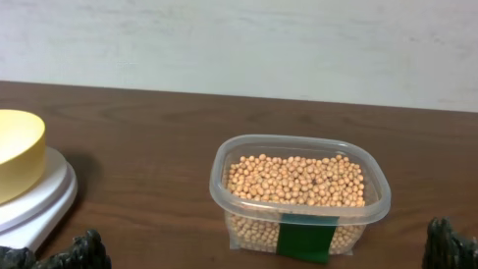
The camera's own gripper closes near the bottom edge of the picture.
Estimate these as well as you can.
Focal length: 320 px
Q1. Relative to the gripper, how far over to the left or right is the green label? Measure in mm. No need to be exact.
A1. Close to 40 millimeters right.

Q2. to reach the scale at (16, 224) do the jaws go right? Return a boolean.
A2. False

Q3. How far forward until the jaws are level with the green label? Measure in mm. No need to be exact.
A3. About 150 millimeters along the axis.

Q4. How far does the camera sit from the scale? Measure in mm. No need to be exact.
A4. It's 273 millimeters away.

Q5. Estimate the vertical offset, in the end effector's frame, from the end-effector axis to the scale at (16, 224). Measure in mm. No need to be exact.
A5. Go 103 millimeters down.

